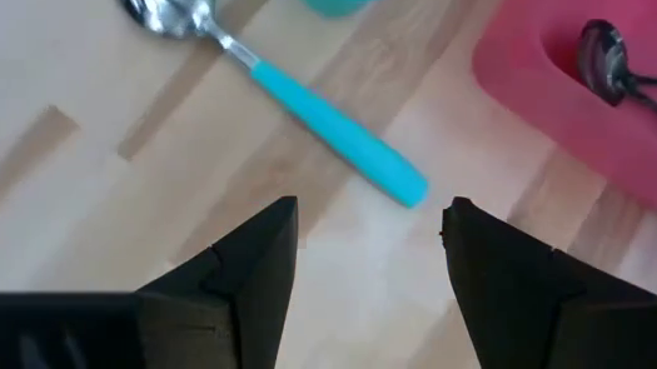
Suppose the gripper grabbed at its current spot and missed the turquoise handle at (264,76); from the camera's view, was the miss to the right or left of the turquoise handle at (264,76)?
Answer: right
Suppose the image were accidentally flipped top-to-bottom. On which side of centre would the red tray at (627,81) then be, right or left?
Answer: right
